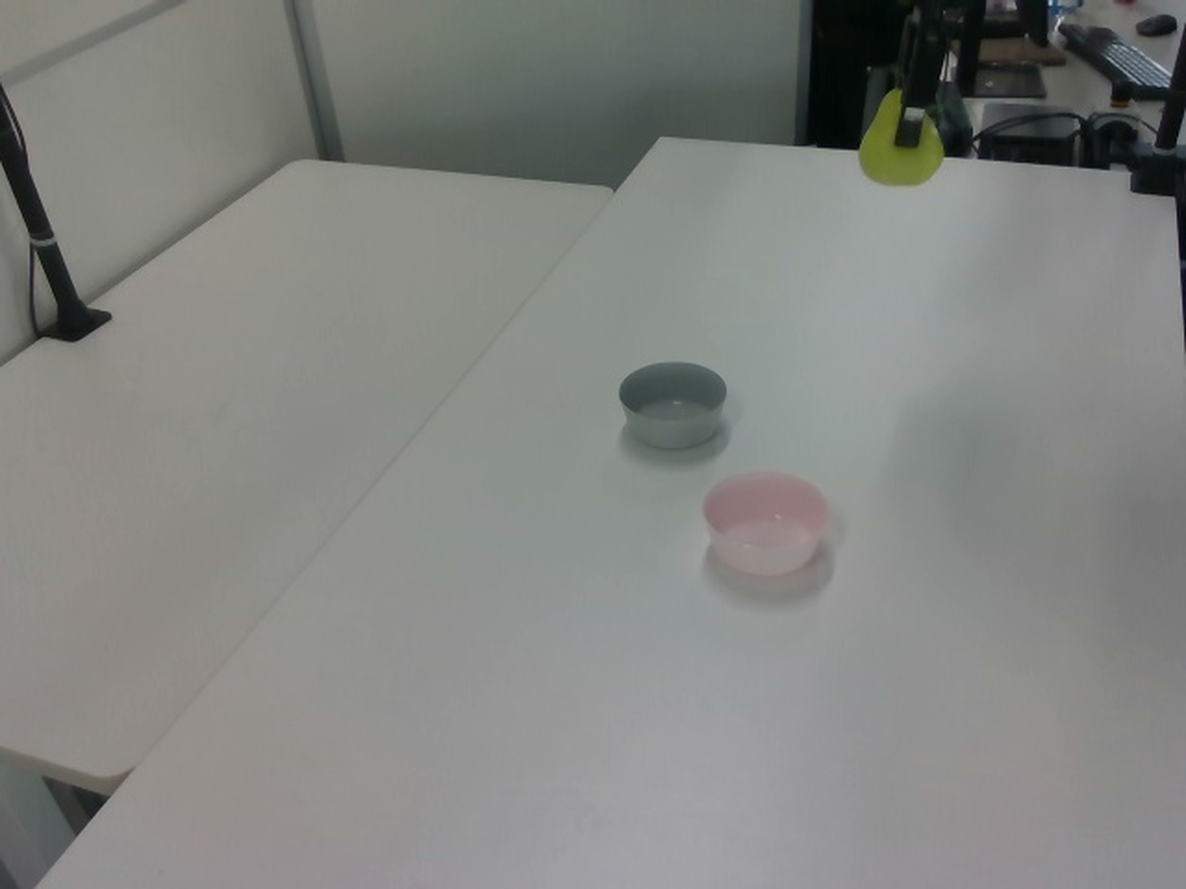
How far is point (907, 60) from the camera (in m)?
1.035
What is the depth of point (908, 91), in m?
1.018
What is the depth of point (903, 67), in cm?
103.6
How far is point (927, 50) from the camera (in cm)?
99.2
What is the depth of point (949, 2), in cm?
99.9
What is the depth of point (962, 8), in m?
1.008
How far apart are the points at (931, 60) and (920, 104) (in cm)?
4.2
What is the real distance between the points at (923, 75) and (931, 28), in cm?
4.4
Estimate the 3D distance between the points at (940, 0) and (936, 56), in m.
0.051
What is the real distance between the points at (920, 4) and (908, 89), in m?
0.073
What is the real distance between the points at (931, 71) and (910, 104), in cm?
3.7
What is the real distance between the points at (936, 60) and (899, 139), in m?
0.084
